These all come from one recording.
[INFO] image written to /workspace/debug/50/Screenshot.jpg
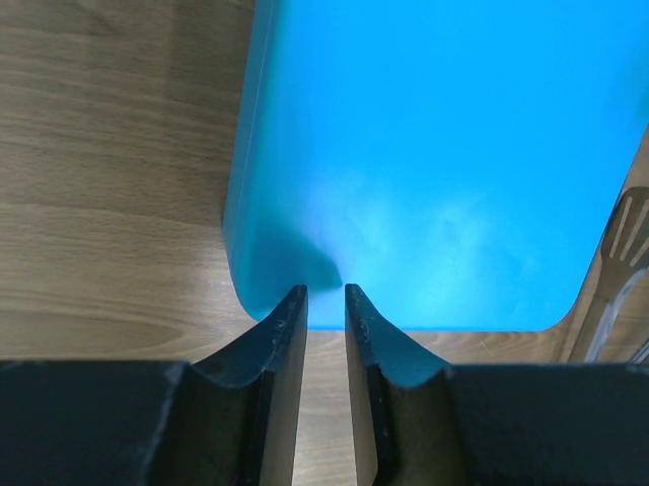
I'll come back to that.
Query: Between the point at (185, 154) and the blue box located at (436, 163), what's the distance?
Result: 0.117 meters
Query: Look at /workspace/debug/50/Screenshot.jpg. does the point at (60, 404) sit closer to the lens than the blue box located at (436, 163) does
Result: yes
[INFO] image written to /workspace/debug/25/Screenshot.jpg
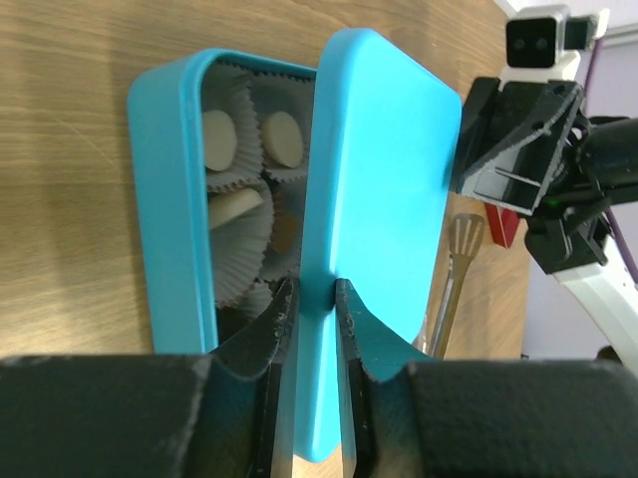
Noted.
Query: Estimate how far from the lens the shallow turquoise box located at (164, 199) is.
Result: 0.174 meters
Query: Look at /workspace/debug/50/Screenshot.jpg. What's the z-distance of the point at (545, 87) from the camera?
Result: 0.160 meters
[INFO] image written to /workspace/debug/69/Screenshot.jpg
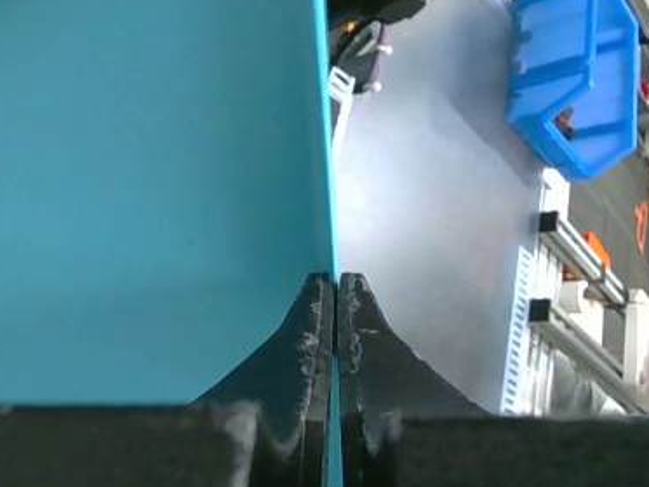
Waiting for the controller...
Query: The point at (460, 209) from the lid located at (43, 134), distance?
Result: 0.593 meters
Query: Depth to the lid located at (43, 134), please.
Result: 0.154 meters
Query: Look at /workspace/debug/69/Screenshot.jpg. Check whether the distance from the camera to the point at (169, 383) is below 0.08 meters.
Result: no
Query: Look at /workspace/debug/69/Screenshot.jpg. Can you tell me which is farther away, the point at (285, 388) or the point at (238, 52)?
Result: the point at (238, 52)
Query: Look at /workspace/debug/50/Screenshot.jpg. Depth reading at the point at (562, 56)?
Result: 0.158 meters
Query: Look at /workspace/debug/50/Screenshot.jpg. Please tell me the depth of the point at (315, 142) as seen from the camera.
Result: 0.134 meters
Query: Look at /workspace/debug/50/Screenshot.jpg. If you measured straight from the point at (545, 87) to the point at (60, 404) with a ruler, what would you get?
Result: 0.185 meters
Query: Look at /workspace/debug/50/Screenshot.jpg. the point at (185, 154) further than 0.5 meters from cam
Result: no
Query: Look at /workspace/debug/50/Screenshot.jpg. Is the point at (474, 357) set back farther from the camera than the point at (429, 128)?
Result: yes
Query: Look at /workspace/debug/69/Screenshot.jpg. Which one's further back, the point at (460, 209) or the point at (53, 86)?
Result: the point at (460, 209)
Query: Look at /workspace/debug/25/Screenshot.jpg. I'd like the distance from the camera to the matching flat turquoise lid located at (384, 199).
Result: 0.183 meters
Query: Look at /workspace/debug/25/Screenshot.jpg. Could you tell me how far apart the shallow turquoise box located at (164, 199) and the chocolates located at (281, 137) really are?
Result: 0.091 meters
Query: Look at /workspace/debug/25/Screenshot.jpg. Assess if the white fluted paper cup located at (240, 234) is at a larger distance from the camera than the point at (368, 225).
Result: yes
